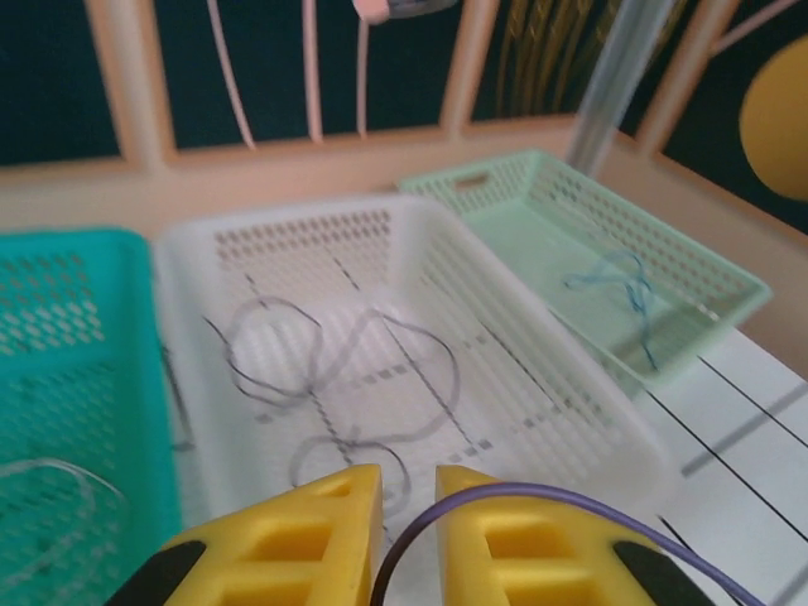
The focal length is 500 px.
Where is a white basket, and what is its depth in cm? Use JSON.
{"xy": [291, 220], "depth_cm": 44.4}
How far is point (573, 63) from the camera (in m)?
0.656
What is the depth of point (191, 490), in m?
0.349
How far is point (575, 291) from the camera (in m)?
0.591
